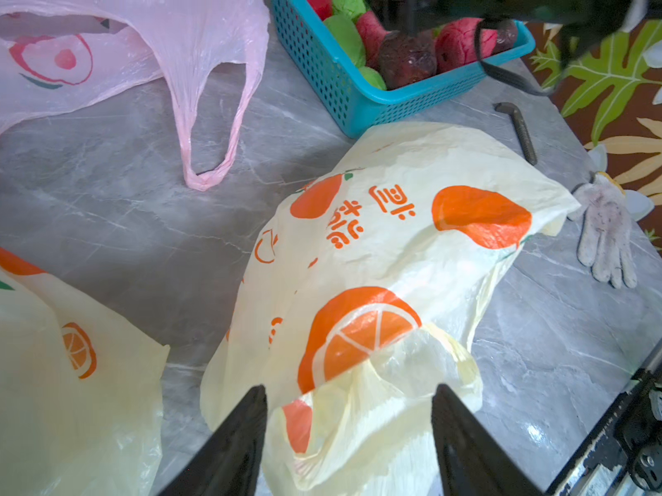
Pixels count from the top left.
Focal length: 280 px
How far away does the point at (598, 124) sit from the point where this was shot (millimeters)?
548
Depth reading at the point at (594, 298) (millimeters)?
398
Does the point at (168, 236) sit beyond the 110 mm mark from the camera?
Yes
How far does the camera sit from the point at (350, 266) (millimeters)?
144
Report the depth value at the point at (590, 423). In millimeters, please.
326
Report the point-to-point distance between the point at (168, 236) and the point at (350, 266). In millimeters, please.
214
please estimate depth for the point at (503, 279)
In millimeters, please.
366
The point at (269, 413) — depth (millimeters)?
135
